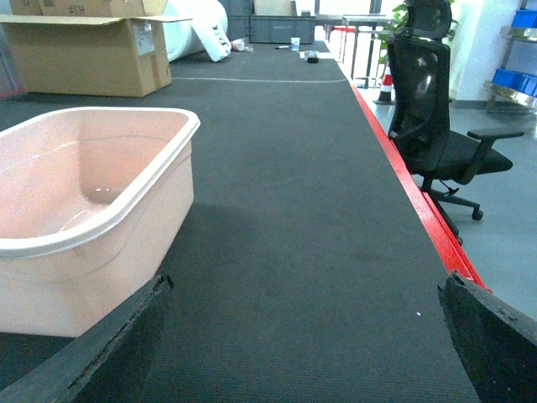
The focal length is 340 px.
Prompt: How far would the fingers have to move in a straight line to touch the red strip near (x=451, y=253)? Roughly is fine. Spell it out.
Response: Forty-three centimetres.

